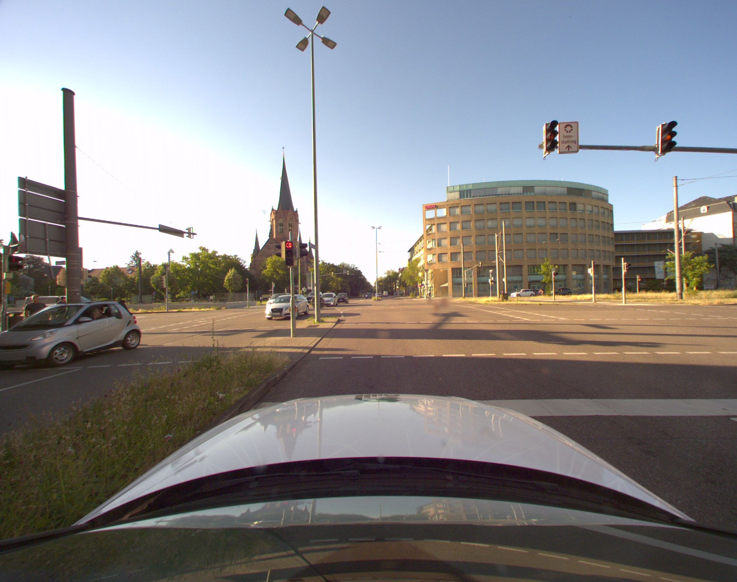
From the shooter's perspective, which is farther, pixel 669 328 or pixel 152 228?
pixel 152 228

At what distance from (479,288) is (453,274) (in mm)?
6649

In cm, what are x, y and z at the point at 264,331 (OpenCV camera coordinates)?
(-444, 168, 1118)

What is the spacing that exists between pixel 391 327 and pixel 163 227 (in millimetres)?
17822

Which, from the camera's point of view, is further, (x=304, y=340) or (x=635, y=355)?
(x=304, y=340)

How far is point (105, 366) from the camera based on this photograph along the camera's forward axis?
6.35m

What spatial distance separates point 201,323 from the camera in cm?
1617

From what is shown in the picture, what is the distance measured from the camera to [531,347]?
696 cm

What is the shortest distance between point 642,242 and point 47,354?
4215 inches

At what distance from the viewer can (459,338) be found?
8.47m

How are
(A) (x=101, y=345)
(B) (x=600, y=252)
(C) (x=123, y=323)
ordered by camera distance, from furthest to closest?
(B) (x=600, y=252) → (C) (x=123, y=323) → (A) (x=101, y=345)

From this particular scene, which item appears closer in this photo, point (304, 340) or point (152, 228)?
point (304, 340)

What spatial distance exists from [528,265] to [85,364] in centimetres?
6860

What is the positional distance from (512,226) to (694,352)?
61604 millimetres

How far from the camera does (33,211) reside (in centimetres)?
1233

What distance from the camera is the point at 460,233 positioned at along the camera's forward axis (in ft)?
207

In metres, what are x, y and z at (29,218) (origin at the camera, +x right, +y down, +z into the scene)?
(-15.04, -3.04, 12.06)

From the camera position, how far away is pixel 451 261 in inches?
2506

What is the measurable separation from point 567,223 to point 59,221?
77880 mm

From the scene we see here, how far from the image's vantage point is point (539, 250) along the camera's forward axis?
61.3 meters

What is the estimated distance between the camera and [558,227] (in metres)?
61.7

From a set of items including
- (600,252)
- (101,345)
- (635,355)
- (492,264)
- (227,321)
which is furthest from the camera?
(600,252)

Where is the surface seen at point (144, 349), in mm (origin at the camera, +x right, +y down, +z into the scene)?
(-7117, 1842, 8581)
